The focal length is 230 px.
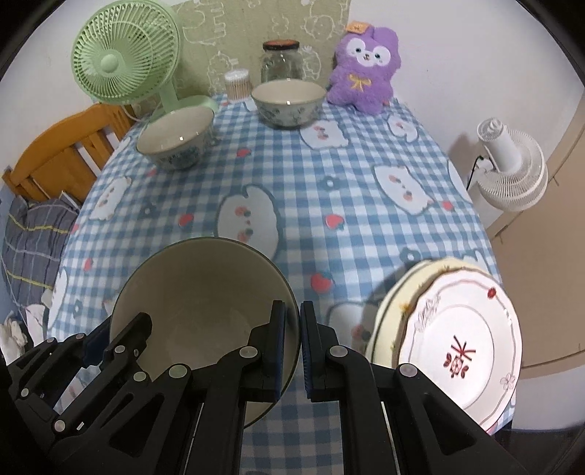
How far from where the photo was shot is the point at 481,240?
0.251 metres

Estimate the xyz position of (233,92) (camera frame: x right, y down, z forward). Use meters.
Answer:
(-0.123, -0.337, 0.382)

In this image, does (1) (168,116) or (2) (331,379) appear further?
(1) (168,116)

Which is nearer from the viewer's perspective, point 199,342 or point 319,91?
point 199,342

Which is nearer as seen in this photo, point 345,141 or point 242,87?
point 345,141

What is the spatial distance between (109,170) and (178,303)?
39.1 centimetres

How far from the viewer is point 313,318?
0.102 metres

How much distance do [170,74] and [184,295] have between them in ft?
1.146

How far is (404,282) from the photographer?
0.604ft

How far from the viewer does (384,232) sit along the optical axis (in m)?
0.256

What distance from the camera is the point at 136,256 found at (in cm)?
24.1

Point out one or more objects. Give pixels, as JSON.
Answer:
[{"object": "white floor fan", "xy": [512, 172]}]

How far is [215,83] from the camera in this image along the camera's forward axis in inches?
16.23

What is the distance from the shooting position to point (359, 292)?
222 millimetres

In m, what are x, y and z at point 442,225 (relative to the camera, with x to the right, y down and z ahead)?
(0.211, -0.035, 0.262)

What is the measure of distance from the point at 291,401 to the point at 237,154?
33.6 cm

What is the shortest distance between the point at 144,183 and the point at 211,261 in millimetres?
265

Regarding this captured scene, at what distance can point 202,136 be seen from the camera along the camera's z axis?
254 millimetres
